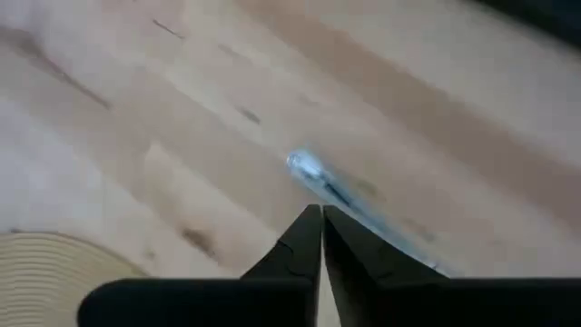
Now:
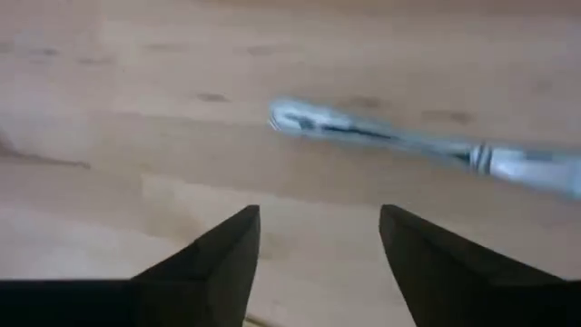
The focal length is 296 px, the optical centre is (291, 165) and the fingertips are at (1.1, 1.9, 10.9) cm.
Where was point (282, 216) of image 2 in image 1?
[242, 227]
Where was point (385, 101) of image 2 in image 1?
[379, 189]
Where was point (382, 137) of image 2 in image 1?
[357, 212]
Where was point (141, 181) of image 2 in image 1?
[148, 146]
